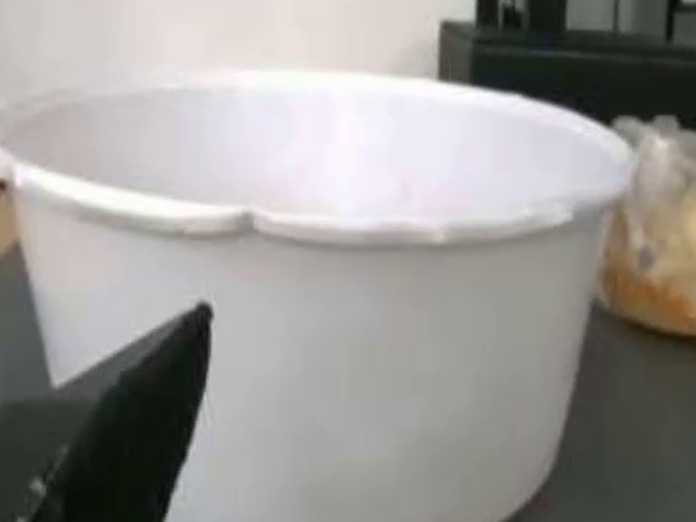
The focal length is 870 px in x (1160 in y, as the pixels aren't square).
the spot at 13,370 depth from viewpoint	39 centimeters.
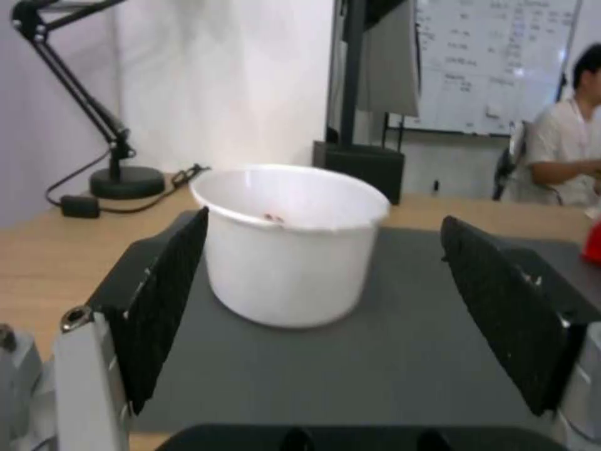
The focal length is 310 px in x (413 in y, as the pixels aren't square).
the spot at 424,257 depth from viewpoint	49 centimeters.
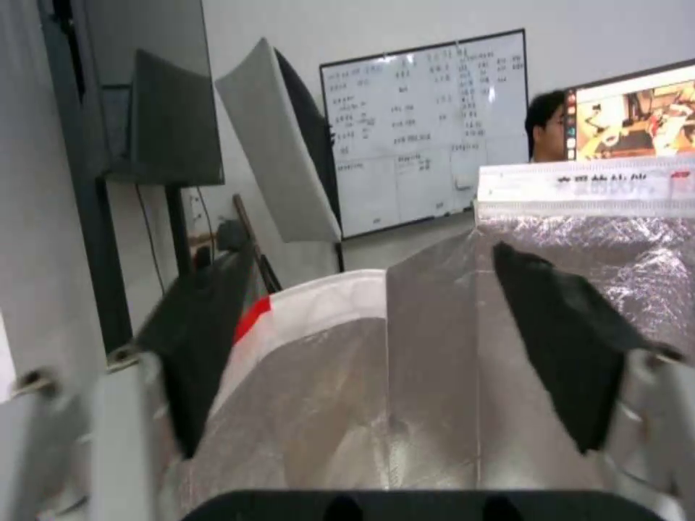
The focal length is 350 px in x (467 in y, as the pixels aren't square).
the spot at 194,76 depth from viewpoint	118 centimeters.
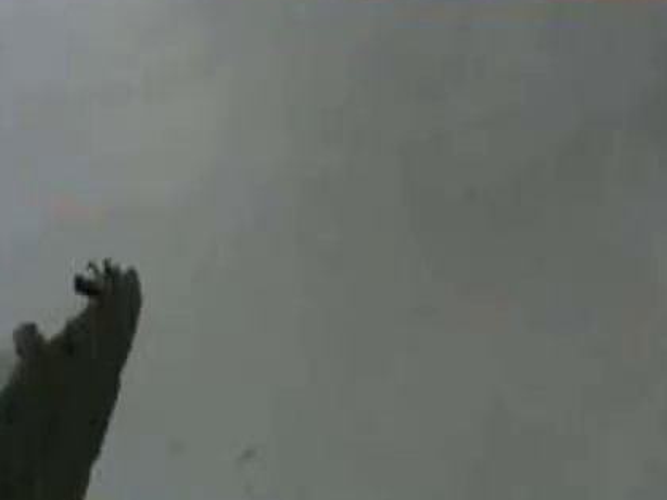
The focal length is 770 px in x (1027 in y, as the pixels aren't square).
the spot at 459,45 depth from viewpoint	47 centimeters.
